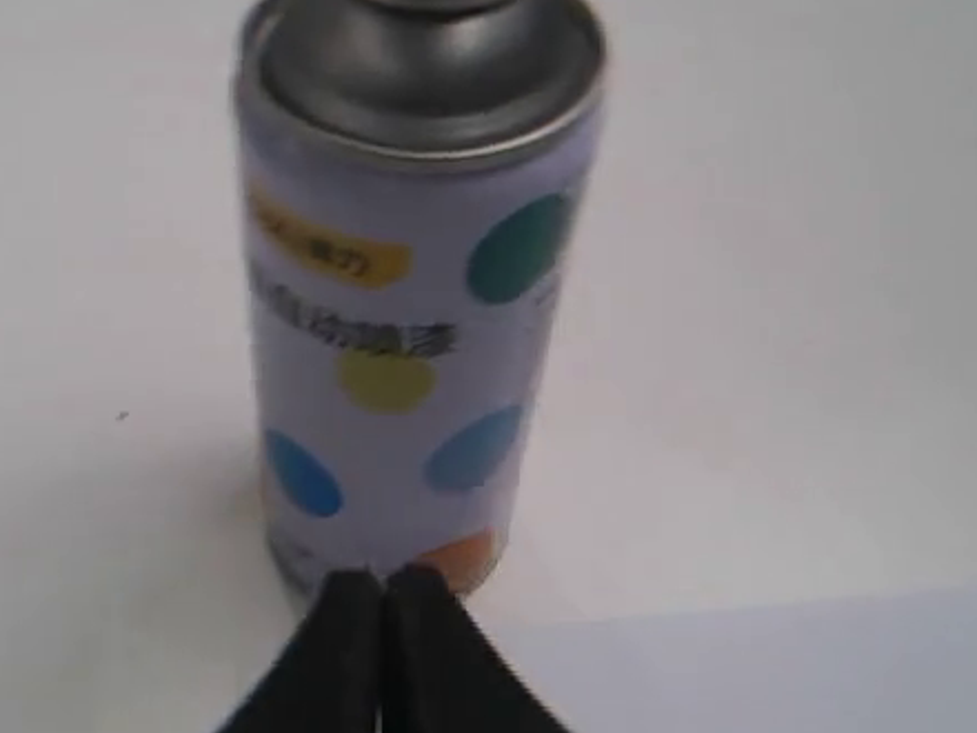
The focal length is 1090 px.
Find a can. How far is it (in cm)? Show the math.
Location: (411, 276)
Opposite edges: (245, 256), (565, 256)
Apparent span = 565 - 245 = 320 px
Real span ~ 5.3 cm
Depth = focal length * real span / apparent span = 1090 * 5.3 / 320 = 18.1 cm
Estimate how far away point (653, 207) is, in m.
0.35
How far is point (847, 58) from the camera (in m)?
0.40
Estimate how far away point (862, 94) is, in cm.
38.7
